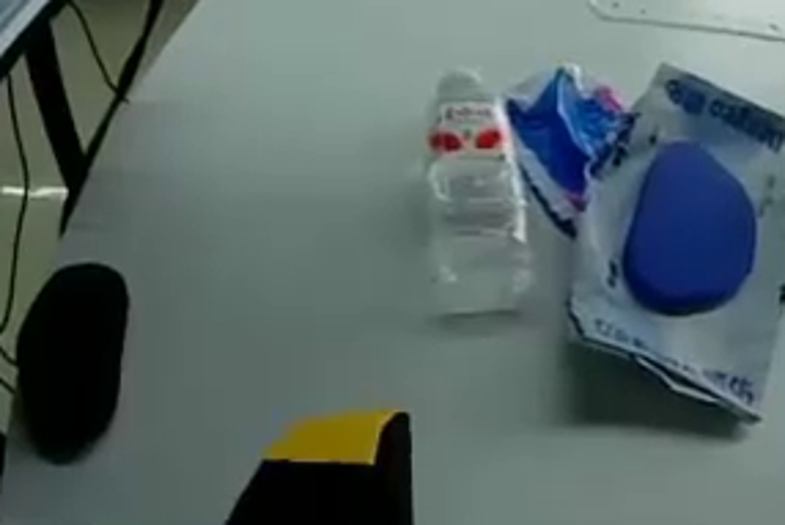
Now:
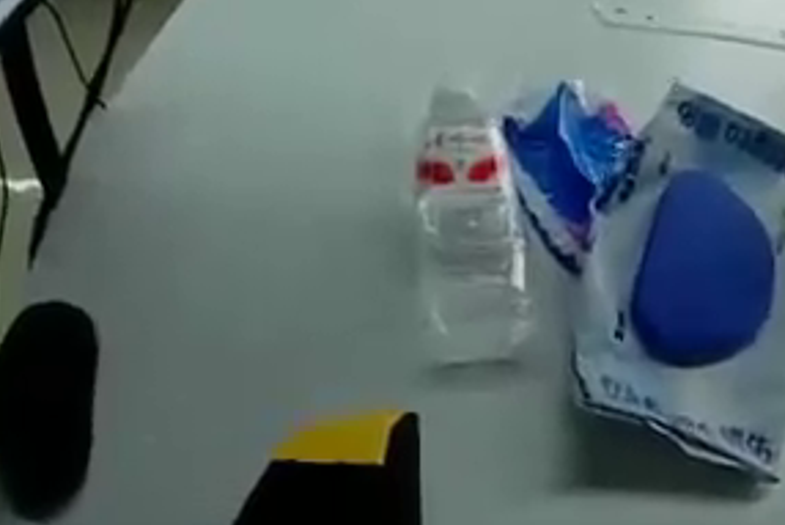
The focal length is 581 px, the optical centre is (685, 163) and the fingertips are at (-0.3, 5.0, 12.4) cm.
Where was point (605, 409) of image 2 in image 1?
[597, 344]
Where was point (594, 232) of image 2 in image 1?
[588, 195]
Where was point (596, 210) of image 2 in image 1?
[591, 176]
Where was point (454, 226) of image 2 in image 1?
[462, 188]
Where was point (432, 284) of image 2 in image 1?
[442, 242]
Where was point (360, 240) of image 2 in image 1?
[372, 217]
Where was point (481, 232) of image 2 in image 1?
[487, 192]
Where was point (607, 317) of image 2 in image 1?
[601, 268]
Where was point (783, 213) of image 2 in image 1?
[765, 180]
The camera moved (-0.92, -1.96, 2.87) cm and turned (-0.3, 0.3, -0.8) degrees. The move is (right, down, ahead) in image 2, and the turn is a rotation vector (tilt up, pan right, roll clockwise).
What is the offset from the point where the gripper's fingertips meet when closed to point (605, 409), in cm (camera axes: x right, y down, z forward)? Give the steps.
Same point in image 1: (597, 344)
Lens distortion: too large to triangulate
Estimated depth ~ 20.6 cm
Right of the camera ~ -3.1 cm
Down from the camera ~ 9.4 cm
From the fingertips = (right, down, depth) - fingertips = (-3.1, 9.4, 20.6) - (-0.3, 5.0, 12.4) = (-2.8, 4.4, 8.2) cm
Would closing now pinch that exact spot? no
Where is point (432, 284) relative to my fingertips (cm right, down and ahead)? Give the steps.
Same point in image 1: (442, 242)
Lens distortion: too large to triangulate
Estimated depth ~ 24.0 cm
Right of the camera ~ -11.4 cm
Down from the camera ~ 5.4 cm
From the fingertips = (right, down, depth) - fingertips = (-11.4, 5.4, 24.0) - (-0.3, 5.0, 12.4) = (-11.1, 0.4, 11.6) cm
Would closing now pinch that exact spot? no
